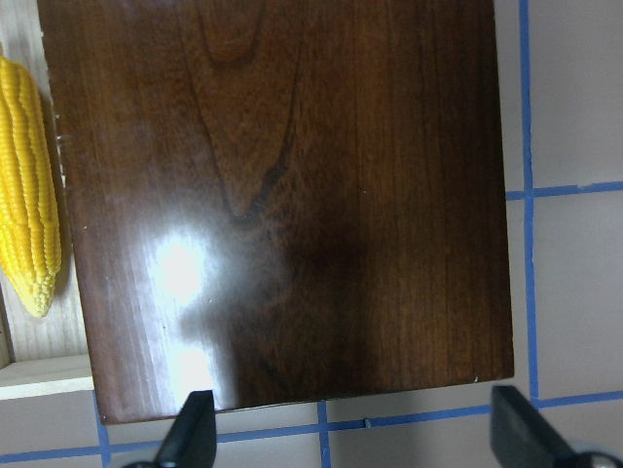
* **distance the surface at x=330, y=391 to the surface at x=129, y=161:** 7.2 inches
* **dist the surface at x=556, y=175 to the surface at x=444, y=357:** 12.1 inches
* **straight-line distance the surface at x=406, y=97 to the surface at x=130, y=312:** 8.2 inches
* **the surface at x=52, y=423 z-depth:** 19.4 inches
